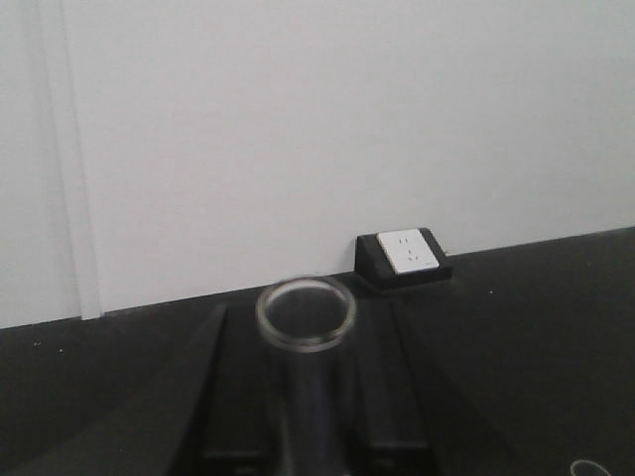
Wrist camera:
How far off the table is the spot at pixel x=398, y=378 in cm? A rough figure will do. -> 31 centimetres
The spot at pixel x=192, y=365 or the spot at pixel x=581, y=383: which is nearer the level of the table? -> the spot at pixel x=581, y=383
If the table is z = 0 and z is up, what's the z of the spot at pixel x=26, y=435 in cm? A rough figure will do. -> 0 centimetres
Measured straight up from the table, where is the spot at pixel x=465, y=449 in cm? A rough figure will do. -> 31 centimetres
